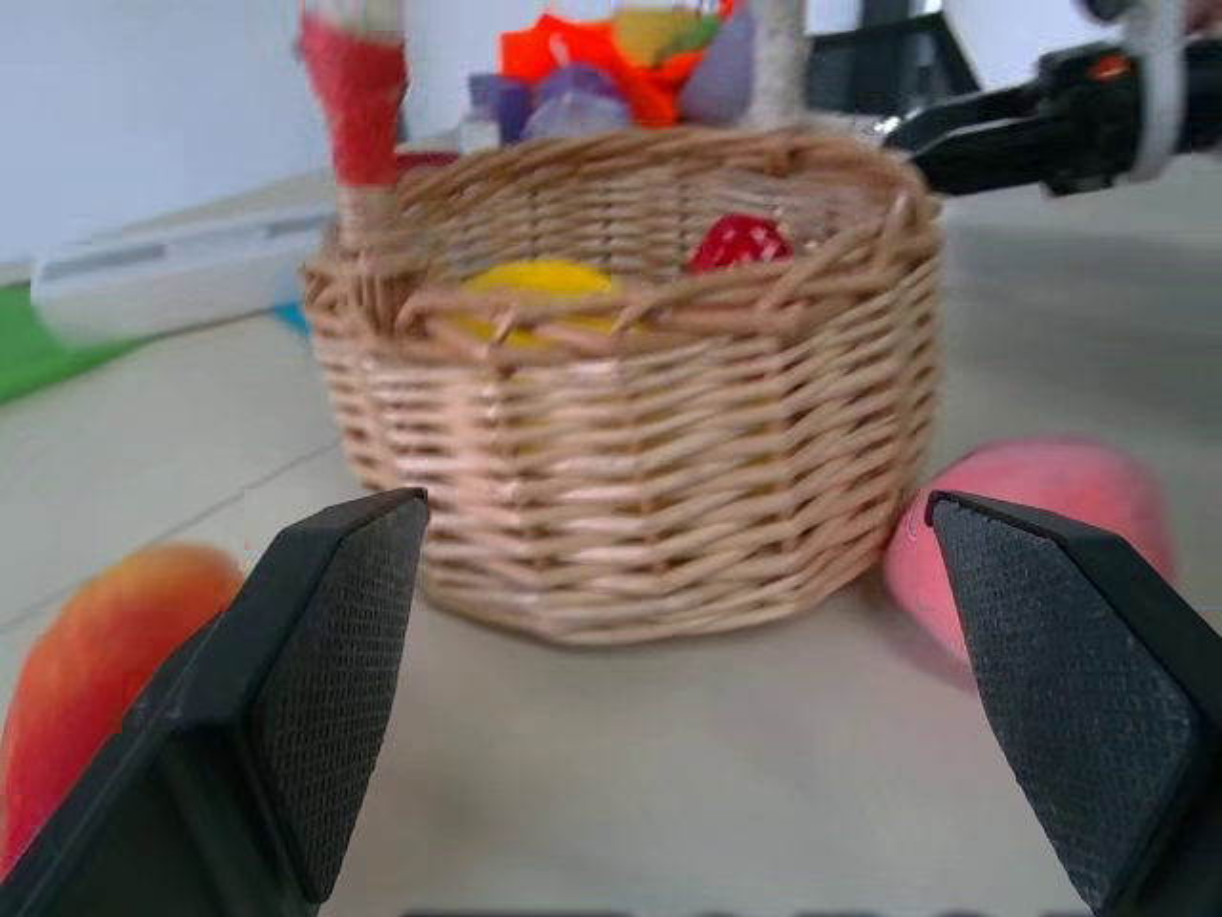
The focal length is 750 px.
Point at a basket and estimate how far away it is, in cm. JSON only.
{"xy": [669, 457], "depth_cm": 18.0}
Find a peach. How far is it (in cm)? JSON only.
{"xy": [142, 610], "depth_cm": 17.6}
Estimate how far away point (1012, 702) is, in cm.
8.4
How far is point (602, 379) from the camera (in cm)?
16.9
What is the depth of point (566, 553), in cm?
19.6
